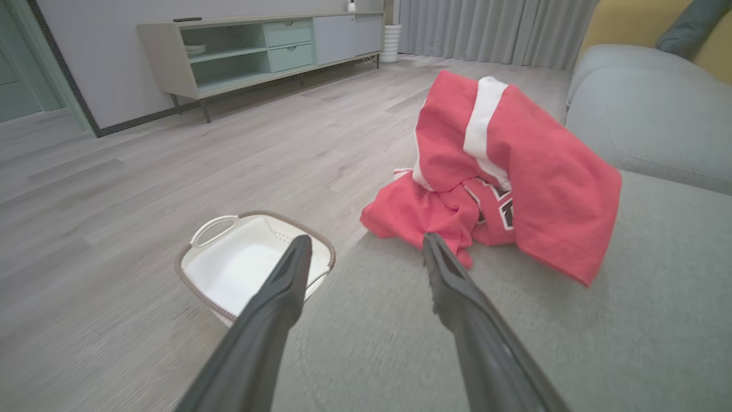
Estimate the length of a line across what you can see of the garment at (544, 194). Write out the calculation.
Actual size ≈ 17.2 cm
Edges: (417, 151), (614, 219)
Apparent size = √((614 − 417)² + (219 − 151)²) = 208 px
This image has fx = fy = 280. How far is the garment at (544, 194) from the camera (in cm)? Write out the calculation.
Depth = focal length × actual size ÷ apparent size = 280 × 17.2 ÷ 208 = 23.2 cm
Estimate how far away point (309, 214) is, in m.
0.930
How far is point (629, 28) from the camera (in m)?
1.874
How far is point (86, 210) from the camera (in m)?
0.955
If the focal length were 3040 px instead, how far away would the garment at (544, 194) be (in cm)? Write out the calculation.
Depth = focal length × actual size ÷ apparent size = 3040 × 17.2 ÷ 208 = 251.4 cm
